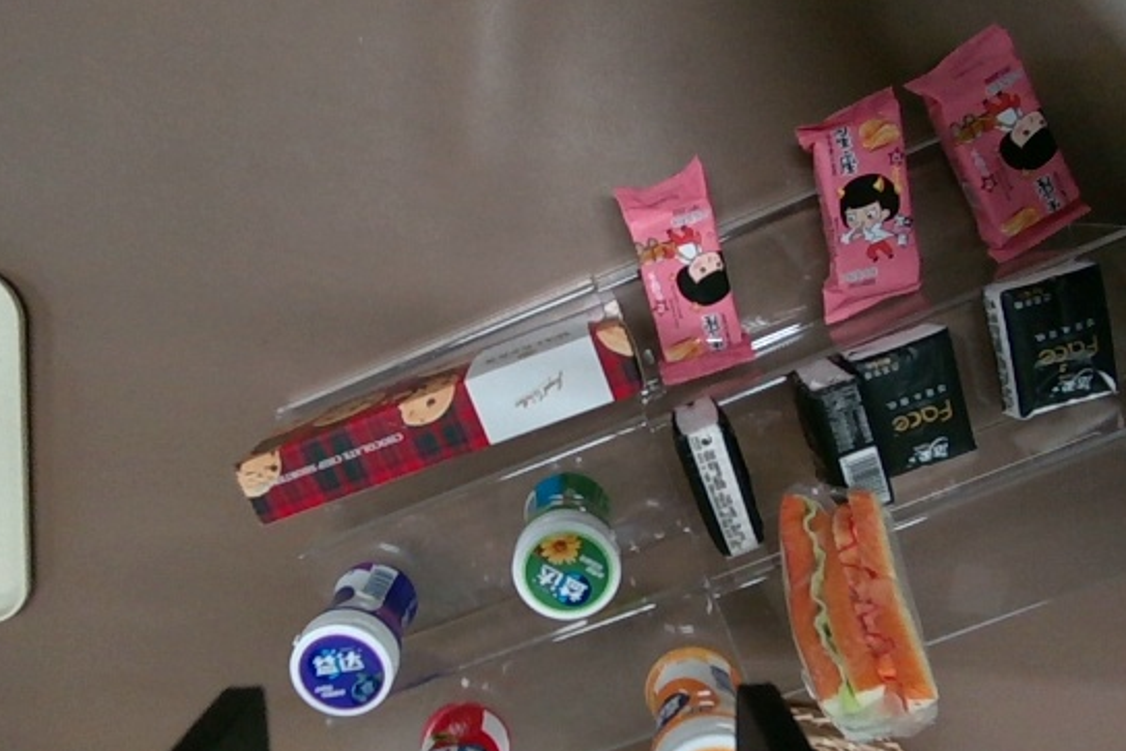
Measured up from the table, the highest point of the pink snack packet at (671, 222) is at 6.6 cm.
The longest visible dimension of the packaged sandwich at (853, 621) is 11.9 cm.
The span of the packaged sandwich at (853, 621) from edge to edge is 5.3 cm.
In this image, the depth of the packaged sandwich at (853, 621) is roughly 34.1 cm.
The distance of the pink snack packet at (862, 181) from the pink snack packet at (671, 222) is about 11.0 cm.
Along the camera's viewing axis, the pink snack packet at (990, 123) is 44.3 cm out.
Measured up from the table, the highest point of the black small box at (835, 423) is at 14.4 cm.
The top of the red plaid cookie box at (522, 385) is 11.2 cm above the table.
